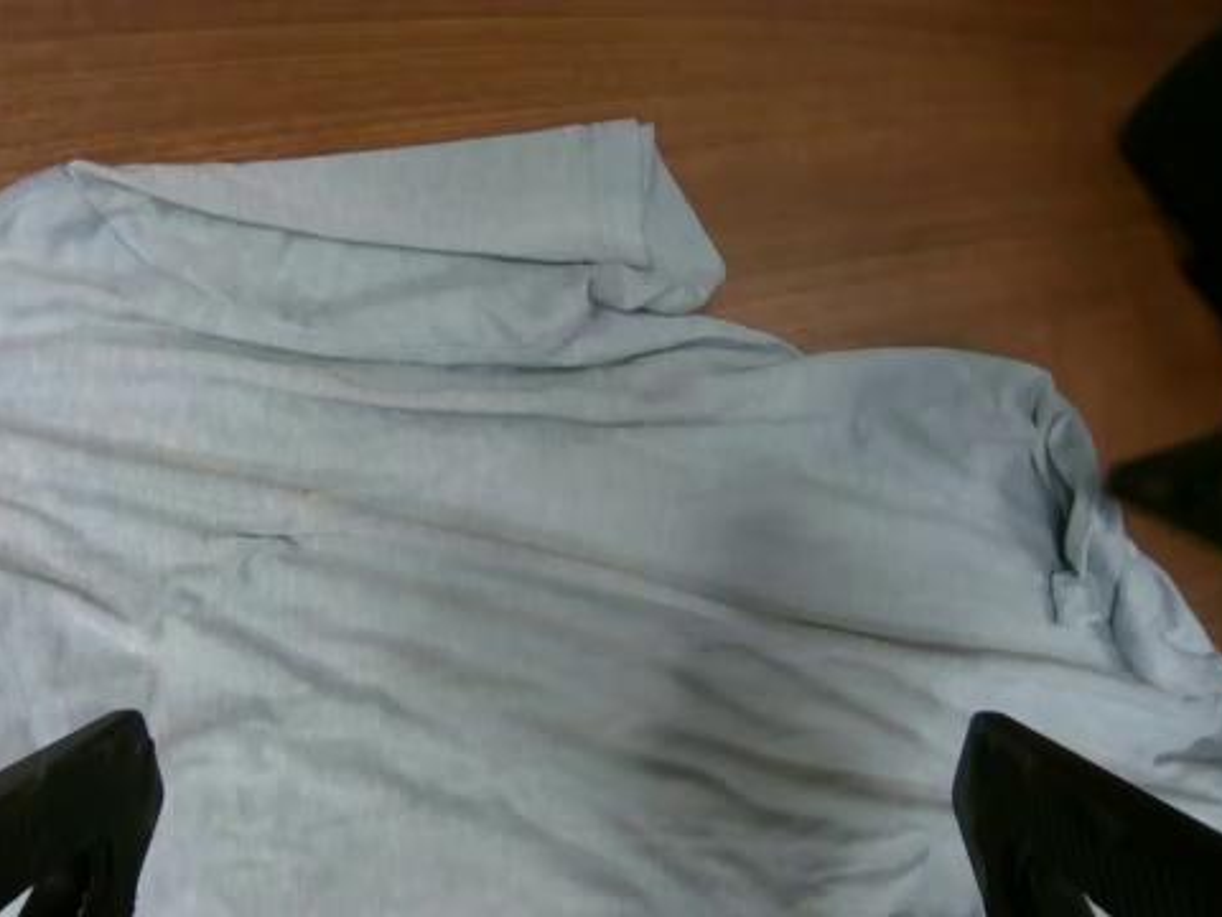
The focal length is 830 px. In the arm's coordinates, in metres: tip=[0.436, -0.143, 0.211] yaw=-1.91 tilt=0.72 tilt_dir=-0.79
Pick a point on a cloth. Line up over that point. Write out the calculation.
Cloth: pixel (283, 454)
Spot straight below the gripper: (342, 652)
Gap right in the picture ≈ -0.025 m
Gap up in the picture ≈ 0.071 m
Picture right, in the arm's axes = (cos(yaw), sin(yaw)) = (cos(-1.91), sin(-1.91)) = (-0.333, -0.943)
Picture up, in the arm's axes = (-sin(yaw), cos(yaw)) = (0.943, -0.333)
Move = gap right × picture right + gap up × picture up = -0.025 × (-0.333, -0.943) + 0.071 × (0.943, -0.333) = (0.075, 0.000) m
New position = tip + move = (0.436, -0.143) + (0.075, 0.000) = (0.511, -0.143) m
Length of the move = √(0.075² + 0.000²) = 0.075 m
Already lined up (within 0.02 m)? 0.075 ≥ 0.02, so no
